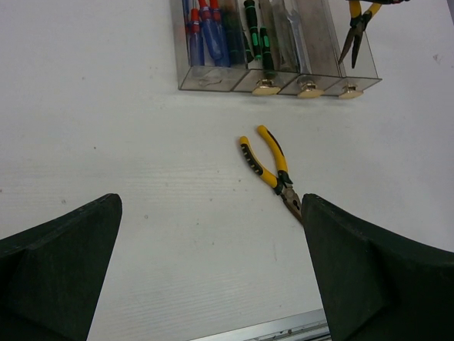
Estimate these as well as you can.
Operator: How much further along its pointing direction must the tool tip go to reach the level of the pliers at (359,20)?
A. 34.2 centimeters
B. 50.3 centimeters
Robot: A
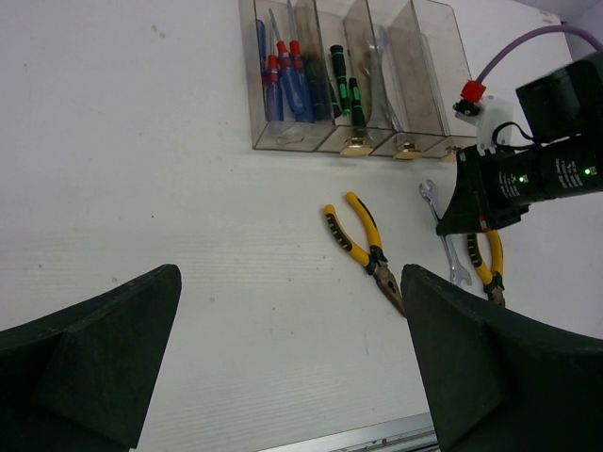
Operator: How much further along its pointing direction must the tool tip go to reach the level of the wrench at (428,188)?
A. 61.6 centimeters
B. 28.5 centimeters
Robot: B
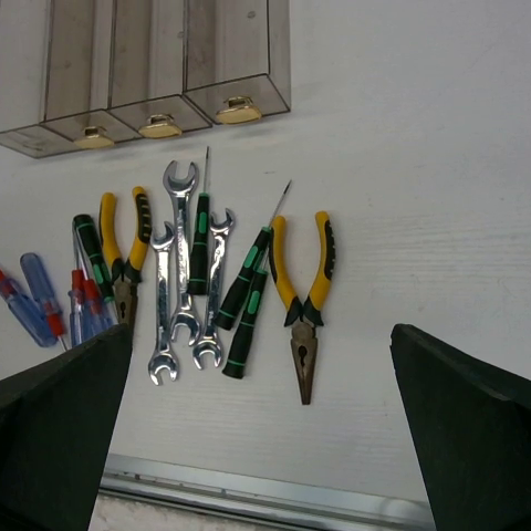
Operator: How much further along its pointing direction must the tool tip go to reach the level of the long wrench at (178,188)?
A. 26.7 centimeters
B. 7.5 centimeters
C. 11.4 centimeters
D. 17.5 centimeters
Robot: A
